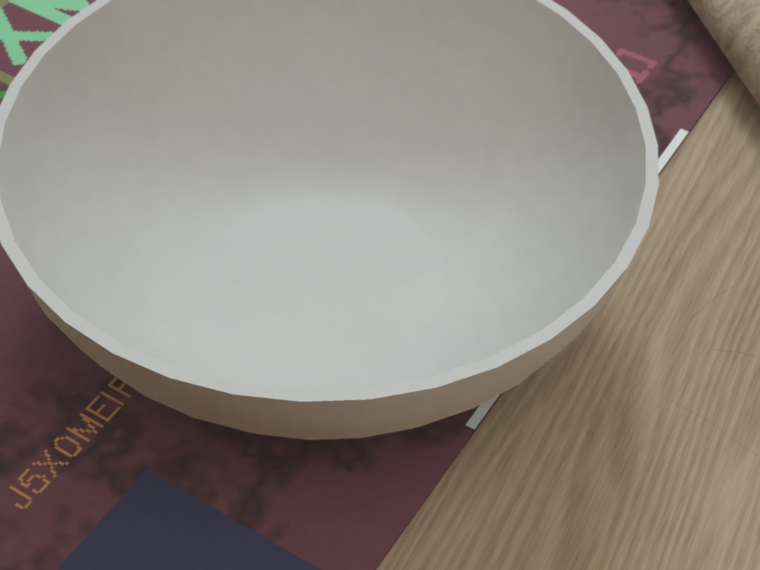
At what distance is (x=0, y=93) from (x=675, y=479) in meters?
0.235

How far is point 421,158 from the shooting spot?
0.401 meters

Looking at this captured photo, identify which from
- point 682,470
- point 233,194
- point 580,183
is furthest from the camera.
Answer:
point 233,194

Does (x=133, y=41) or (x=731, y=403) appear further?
(x=133, y=41)

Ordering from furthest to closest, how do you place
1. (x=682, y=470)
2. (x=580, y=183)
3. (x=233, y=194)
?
(x=233, y=194)
(x=580, y=183)
(x=682, y=470)

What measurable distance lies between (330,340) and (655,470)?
0.291 ft

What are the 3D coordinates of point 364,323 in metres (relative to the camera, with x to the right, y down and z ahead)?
(-0.004, 0.010, 0.367)

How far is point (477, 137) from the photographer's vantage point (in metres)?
0.395

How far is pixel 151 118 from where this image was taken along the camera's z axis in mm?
389

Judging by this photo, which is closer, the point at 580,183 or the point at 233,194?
the point at 580,183

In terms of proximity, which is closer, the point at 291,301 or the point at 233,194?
the point at 291,301

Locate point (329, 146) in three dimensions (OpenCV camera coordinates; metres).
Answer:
(-0.015, -0.040, 0.406)

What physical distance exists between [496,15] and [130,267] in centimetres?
12.2

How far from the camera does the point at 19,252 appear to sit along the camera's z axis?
31.1cm

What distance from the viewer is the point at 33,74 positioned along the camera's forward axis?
35.3 cm

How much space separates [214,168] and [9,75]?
86 mm

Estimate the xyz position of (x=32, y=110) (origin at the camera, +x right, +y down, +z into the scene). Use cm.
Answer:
(-8.8, -4.4, 35.4)

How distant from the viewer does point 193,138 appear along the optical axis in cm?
39.6

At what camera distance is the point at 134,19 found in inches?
14.96

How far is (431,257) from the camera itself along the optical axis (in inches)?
15.08

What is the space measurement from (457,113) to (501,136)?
0.62 inches

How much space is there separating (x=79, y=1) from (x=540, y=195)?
0.180 meters

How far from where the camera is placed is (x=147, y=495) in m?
0.336
